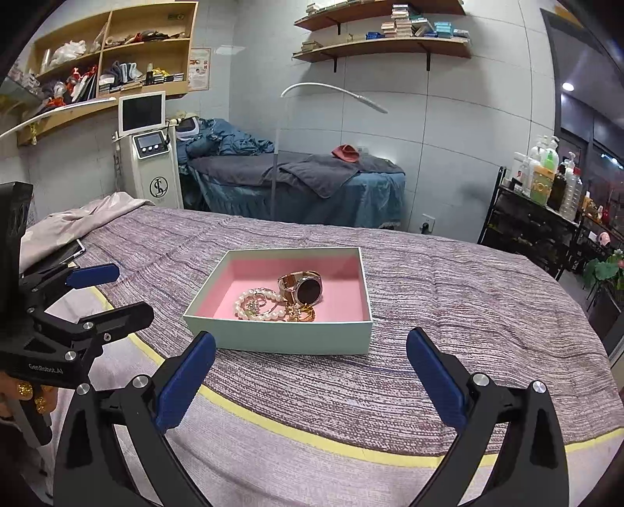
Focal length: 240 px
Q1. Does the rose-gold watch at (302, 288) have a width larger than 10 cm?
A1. Nope.

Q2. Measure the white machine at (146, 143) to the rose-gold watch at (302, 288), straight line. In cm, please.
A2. 151 cm

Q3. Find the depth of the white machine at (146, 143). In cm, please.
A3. The depth is 109 cm.

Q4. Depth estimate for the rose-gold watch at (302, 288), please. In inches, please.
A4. 12 in or so.

